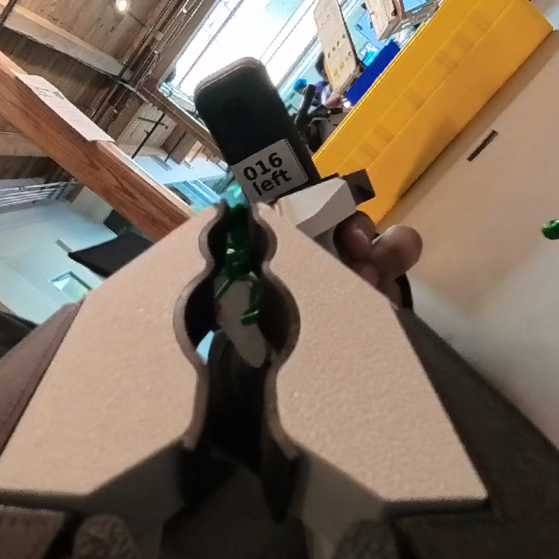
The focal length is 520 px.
Q1. Check whether the distance from the camera to the small green toy plant seen at (235, 253) is below 6 cm.
A1. no

Q2. Check whether the distance from the camera to the yellow bin seen at (444, 89) is below 100 cm.
A2. yes

Q3. Check whether the distance from the camera to the spot at pixel (273, 104) is below 60 cm.
A3. yes

Q4. Check whether the distance from the camera to the spot at pixel (128, 286) is below 14 cm.
A4. yes

Q5. Check whether the distance from the camera to the spot at pixel (426, 35) is below 20 cm.
A5. no

Q6. Check whether the distance from the camera to the spot at pixel (493, 216) is below 20 cm.
A6. no

Q7. what depth is the spot at pixel (258, 370) at
Measure in centimeters. Answer in a sentence.
A7. The camera depth at the spot at pixel (258, 370) is 34.5 cm.

Q8. The small green toy plant seen at (235, 253) from the yellow bin seen at (444, 89), distance? Measure in centimeters. Answer in a sentence.
A8. distance from the small green toy plant seen at (235, 253) to the yellow bin seen at (444, 89) is roughly 49.0 cm

